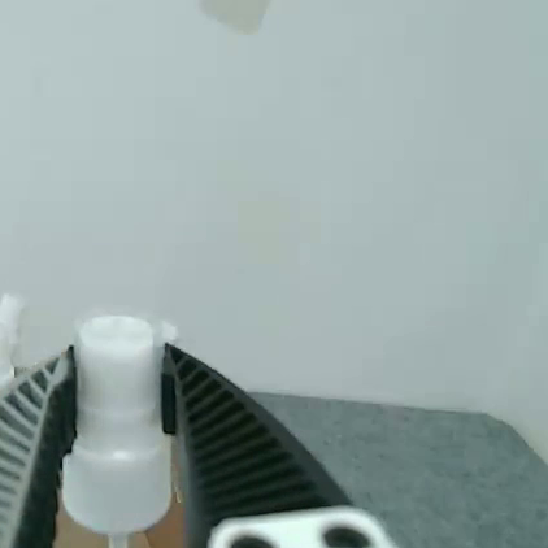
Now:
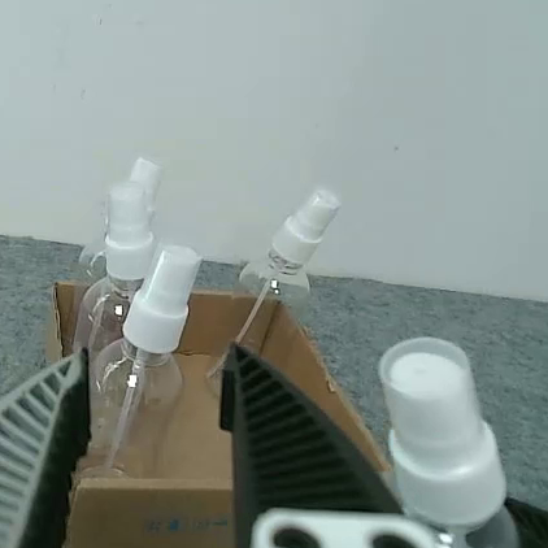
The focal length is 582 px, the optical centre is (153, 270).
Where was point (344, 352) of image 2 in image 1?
hidden
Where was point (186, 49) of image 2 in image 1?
[60, 186]
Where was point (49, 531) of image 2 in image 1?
on the gripper
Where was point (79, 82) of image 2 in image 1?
out of view
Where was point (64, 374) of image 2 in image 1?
on the gripper
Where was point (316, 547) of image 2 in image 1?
on the gripper
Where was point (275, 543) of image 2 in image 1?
on the gripper
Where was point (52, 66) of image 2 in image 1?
out of view
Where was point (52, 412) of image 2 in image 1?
on the gripper
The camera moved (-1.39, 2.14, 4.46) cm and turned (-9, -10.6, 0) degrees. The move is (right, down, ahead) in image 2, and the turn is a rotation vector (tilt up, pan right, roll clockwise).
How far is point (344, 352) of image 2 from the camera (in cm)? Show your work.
Same point in image 1: hidden, so can't triangulate
Estimated depth ≈ 49.7 cm
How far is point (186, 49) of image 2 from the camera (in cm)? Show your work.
Same point in image 1: (60, 186)
Lens distortion: small
With the camera's turn undone = (60, 186) rotated by (9, 10.6, 0) degrees = (167, 91)
Shift in y = 91 − 49 = 42 px
Pixels from centre = 91 − 270 = -179 px
Depth = (focal length × move down − pixels from centre × move ahead) / shift = (582 × 2.14 − (-179) × 4.46) / 42 = (1245.48 − (-798.34)) / 42 = 2043.82 / 42 = 48.7 cm
